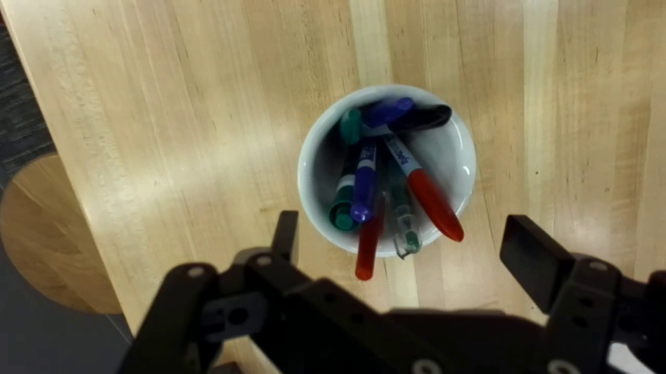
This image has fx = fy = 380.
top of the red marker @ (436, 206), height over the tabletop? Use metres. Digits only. 0.152
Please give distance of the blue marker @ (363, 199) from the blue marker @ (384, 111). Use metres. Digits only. 0.049
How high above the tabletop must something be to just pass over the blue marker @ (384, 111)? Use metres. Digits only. 0.134
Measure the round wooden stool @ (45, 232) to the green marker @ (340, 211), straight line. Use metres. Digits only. 0.742
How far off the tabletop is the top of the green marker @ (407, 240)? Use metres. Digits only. 0.148
